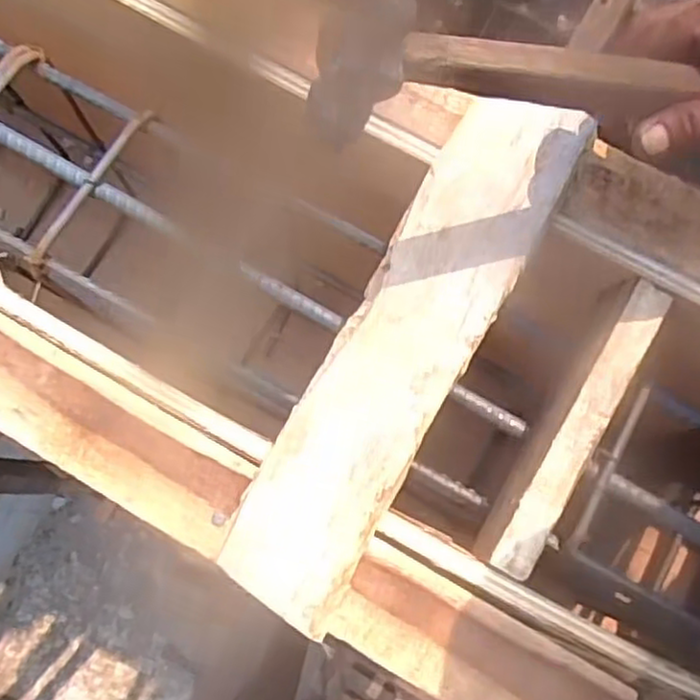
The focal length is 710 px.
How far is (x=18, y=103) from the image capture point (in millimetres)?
702

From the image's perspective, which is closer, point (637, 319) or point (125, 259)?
point (637, 319)

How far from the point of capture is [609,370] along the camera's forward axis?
1.396ft

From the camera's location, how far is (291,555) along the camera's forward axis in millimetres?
386

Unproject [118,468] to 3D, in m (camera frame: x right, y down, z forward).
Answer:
(-0.135, 0.069, 0.415)

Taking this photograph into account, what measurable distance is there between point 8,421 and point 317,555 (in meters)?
0.20

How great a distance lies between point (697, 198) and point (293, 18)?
30.7cm

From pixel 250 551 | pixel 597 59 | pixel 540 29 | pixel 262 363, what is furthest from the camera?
pixel 540 29

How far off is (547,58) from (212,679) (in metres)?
0.84

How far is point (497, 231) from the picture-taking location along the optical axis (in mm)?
426

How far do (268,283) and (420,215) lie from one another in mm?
125

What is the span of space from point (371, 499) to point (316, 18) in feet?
1.15

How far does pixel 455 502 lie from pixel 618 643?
0.12 meters

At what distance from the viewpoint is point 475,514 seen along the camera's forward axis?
1.535 ft

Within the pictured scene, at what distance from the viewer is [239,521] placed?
1.264ft

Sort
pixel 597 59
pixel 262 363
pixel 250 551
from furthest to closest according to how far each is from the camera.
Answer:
pixel 262 363
pixel 250 551
pixel 597 59

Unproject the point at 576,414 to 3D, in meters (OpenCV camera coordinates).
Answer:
(0.134, 0.038, 0.423)

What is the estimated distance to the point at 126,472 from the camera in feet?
1.36

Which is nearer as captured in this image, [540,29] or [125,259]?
[125,259]

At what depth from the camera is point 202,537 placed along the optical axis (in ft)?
1.33

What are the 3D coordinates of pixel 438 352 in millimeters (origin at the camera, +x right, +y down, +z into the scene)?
(51, 1, 410)

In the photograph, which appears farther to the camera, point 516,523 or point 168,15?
point 168,15

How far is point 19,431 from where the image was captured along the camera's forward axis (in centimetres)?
42.0
